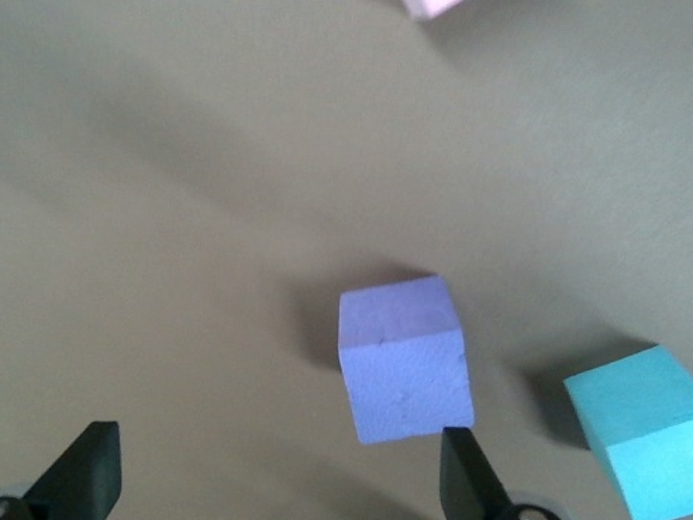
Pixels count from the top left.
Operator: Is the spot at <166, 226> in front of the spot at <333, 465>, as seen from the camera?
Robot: Yes
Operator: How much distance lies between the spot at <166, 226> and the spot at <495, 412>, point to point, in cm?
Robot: About 22.9 centimetres
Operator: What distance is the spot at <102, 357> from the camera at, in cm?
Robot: About 33.2 centimetres
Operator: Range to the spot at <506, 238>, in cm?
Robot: About 30.4 centimetres
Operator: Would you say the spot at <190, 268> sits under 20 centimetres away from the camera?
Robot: No
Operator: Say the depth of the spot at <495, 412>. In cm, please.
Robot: About 34.8 centimetres
